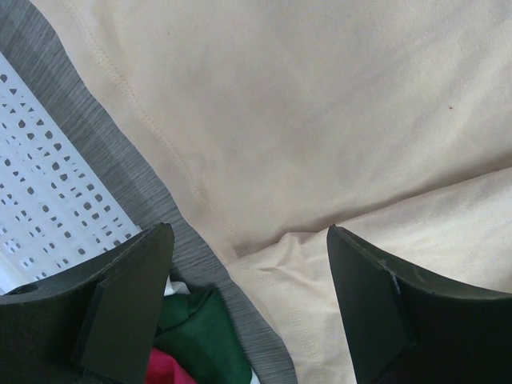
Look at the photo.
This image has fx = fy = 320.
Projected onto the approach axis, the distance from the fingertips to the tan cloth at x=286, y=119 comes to 6.3 cm.
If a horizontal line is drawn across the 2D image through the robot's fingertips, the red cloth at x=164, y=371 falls below it.
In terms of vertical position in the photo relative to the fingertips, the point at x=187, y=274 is further down.
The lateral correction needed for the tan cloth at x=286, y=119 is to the right.
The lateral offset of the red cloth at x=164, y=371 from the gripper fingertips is 6.5 cm left.
